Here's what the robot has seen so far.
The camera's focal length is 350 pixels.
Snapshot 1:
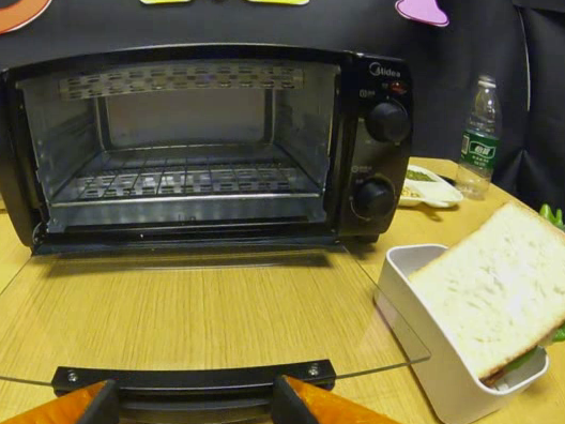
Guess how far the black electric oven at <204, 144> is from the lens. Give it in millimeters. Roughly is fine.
438 millimetres.

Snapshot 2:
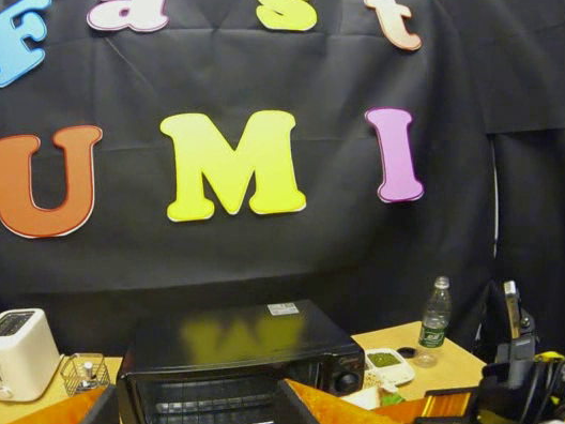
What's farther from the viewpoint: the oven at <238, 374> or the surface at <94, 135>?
The surface at <94, 135> is farther.

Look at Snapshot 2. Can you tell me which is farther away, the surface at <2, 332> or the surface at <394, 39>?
I'd go with the surface at <394, 39>.

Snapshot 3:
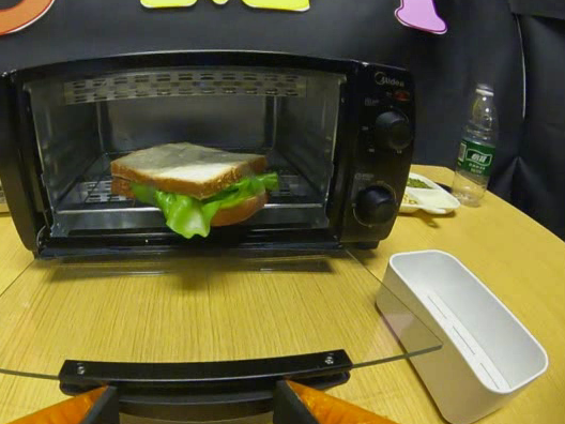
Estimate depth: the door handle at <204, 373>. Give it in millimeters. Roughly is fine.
I'd say 138 millimetres.

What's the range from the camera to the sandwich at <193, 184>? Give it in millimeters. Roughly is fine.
It's roughly 233 millimetres from the lens.

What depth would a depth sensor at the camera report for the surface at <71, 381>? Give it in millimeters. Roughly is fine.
118 millimetres, roughly.

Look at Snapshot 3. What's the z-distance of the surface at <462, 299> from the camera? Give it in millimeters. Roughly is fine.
Approximately 228 millimetres.

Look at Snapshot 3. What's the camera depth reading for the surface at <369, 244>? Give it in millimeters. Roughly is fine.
It's roughly 331 millimetres from the lens.

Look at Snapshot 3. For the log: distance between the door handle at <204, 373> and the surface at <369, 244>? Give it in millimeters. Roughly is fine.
Close to 233 millimetres.

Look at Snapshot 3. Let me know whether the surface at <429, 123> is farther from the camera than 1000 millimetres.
no

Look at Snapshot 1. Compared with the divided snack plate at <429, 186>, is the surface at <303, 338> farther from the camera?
no

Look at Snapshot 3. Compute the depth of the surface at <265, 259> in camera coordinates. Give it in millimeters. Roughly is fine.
It's roughly 307 millimetres from the lens.

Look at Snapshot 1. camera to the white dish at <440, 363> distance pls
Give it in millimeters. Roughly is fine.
164 millimetres from the camera.

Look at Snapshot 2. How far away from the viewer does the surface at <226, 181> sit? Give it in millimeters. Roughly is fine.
That's 773 millimetres.

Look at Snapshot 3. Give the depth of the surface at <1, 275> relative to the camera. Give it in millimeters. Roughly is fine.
Looks like 226 millimetres.

